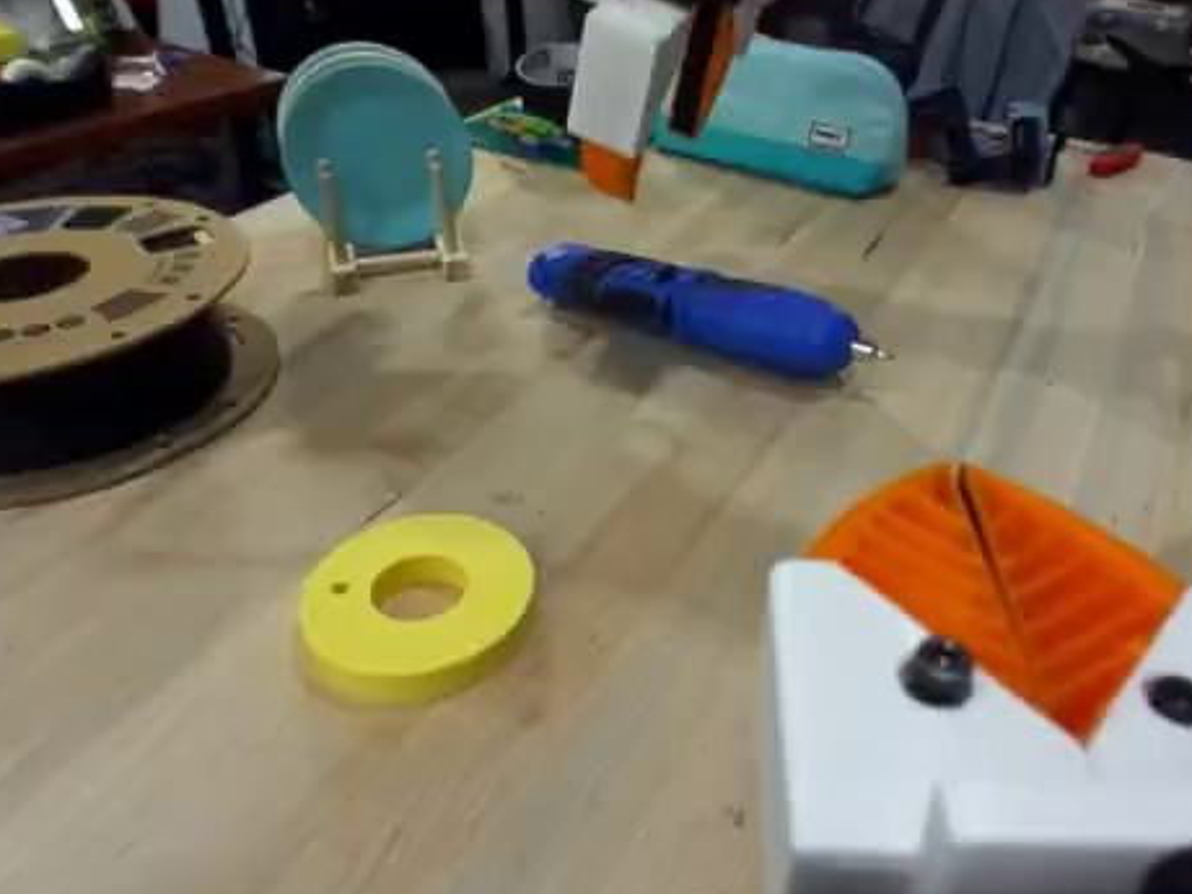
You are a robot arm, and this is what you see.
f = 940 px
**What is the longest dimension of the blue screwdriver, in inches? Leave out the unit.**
8.7

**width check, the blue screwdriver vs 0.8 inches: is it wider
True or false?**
true

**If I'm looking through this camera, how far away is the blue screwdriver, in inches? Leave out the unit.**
20.2

